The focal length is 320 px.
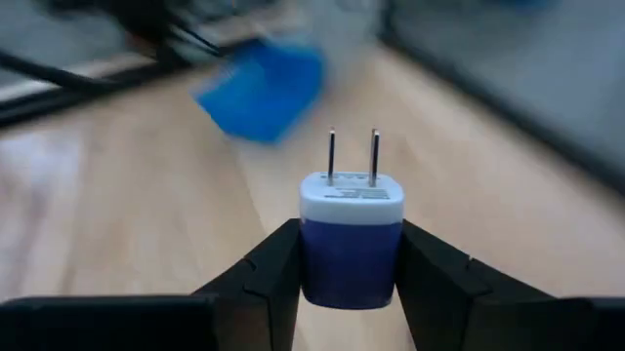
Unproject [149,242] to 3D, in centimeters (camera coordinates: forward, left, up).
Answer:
(31.2, 16.4, -6.6)

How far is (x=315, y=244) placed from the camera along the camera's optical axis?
3.44 inches

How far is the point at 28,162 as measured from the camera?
43.1cm

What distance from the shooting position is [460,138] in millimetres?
364

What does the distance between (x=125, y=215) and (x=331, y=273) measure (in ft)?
1.081

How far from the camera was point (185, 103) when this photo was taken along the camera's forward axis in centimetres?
49.2

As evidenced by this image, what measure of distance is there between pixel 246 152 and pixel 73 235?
0.667 ft

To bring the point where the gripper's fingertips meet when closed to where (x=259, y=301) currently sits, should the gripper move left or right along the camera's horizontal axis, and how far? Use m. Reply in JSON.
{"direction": "left", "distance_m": 0.020}

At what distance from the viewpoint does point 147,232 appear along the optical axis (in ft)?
1.053

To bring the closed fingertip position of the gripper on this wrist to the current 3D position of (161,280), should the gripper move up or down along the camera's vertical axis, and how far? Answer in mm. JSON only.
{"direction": "down", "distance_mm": 75}

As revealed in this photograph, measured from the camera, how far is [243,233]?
306mm

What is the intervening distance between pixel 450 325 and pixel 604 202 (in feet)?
1.046

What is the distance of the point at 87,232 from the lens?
329 mm

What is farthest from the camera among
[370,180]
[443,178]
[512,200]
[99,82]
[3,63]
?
[99,82]

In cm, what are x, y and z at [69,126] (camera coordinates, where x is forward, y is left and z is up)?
(48.4, 38.0, 7.7)

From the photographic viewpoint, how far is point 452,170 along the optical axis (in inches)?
13.07

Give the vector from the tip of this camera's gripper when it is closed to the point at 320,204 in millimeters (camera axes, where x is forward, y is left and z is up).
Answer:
(-24, 9, 11)

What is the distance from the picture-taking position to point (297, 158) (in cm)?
37.3

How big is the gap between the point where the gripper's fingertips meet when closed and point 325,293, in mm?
26

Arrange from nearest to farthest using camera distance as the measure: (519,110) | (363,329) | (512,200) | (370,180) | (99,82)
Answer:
(370,180)
(363,329)
(512,200)
(519,110)
(99,82)

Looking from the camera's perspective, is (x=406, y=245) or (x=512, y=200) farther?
(x=512, y=200)

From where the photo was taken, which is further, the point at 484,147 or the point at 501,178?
the point at 484,147

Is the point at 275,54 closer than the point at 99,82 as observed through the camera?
Yes

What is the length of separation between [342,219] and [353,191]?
1.0cm

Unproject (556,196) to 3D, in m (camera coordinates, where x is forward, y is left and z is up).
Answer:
(0.293, -0.227, -0.019)

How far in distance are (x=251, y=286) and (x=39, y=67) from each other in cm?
61.0

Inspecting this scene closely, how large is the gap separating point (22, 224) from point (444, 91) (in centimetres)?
54.2
